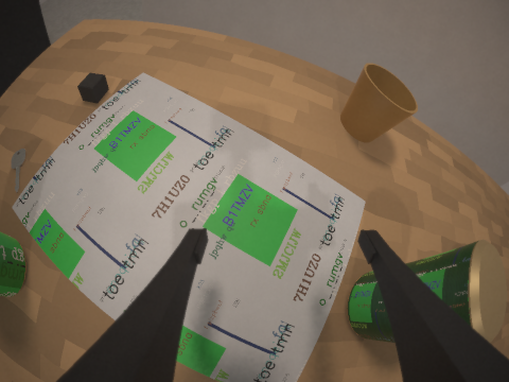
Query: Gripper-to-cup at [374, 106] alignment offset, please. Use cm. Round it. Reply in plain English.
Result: I'd say 11 centimeters to the right and 5 centimeters up.
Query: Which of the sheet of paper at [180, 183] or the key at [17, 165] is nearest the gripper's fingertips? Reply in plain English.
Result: The sheet of paper is the nearer one.
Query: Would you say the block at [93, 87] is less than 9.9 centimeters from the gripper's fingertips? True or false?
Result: false
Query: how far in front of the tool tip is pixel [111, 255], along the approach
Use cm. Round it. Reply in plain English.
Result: 2 centimeters along the approach axis.
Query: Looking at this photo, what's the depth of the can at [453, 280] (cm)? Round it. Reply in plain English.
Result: Looks like 9 centimeters.
